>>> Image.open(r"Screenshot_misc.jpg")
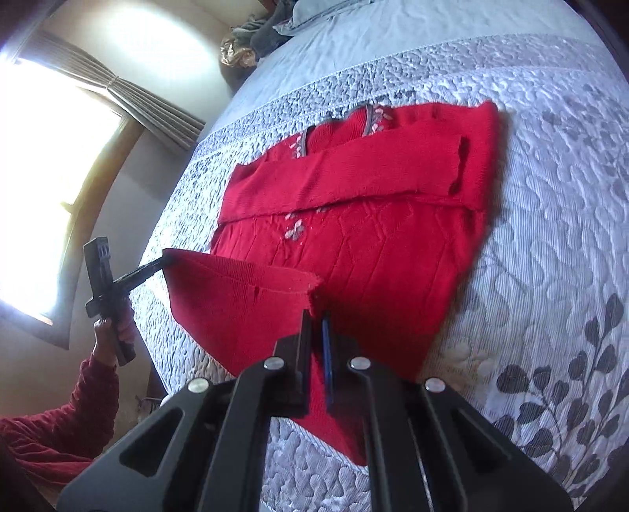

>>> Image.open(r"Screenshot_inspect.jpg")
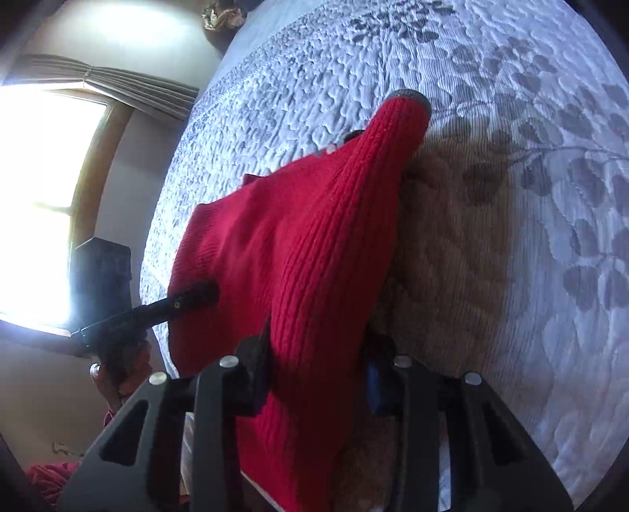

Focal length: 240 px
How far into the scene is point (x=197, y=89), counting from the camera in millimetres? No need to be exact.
In camera coordinates, point (x=197, y=89) has a depth of 1021 millimeters.
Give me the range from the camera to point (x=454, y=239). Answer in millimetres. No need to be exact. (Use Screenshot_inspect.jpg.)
The camera sees point (x=454, y=239) at a depth of 115 millimeters.
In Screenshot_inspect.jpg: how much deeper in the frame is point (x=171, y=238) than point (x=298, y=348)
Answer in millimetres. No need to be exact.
The depth of point (x=171, y=238) exceeds that of point (x=298, y=348) by 379 millimeters.
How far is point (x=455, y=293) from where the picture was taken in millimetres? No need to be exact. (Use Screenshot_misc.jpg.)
Judging by eye, point (x=455, y=293) is 169 millimeters from the camera.
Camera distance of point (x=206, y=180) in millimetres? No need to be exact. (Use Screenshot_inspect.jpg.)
Point (x=206, y=180) lies at roughly 412 millimeters from the camera.
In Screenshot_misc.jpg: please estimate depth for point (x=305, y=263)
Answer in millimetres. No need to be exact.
The picture puts point (x=305, y=263) at a depth of 284 millimeters.
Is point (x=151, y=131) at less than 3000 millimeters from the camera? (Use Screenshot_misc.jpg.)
yes
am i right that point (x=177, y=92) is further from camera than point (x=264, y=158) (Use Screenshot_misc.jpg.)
yes
